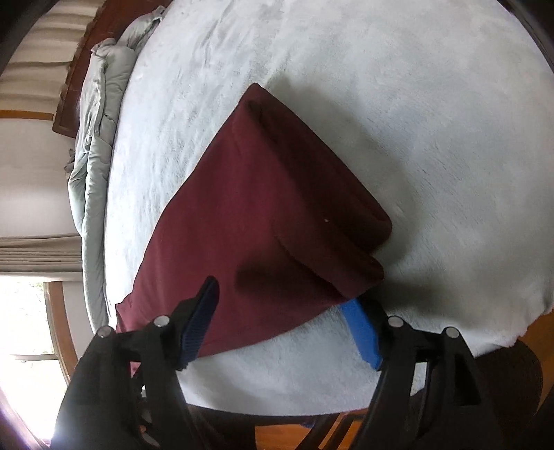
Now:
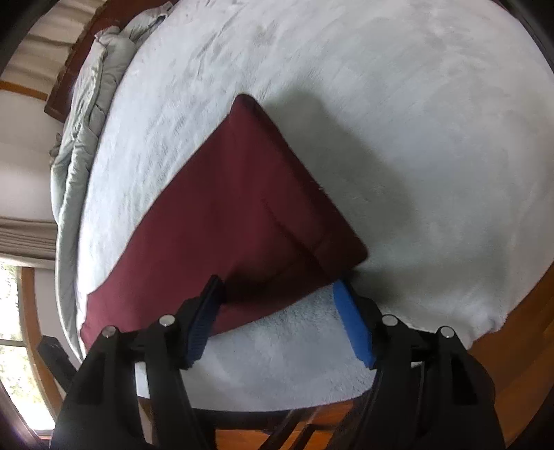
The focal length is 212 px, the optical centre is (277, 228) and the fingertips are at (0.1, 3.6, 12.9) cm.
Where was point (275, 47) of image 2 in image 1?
[285, 20]
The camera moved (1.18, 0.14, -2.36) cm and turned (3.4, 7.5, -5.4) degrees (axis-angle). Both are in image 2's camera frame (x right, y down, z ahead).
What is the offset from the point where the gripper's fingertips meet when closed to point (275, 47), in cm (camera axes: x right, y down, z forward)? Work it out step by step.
In image 1: (285, 20)
Lens distortion: too large to triangulate
Estimated depth ~ 16.6 cm
Right of the camera ~ -0.2 cm
Down from the camera ~ -19.4 cm
Offset = (right, down, depth) - fingertips = (-0.2, -19.4, 16.6) - (0.1, 3.6, 12.9) = (-0.3, -23.0, 3.7) cm
Between the fingers? no
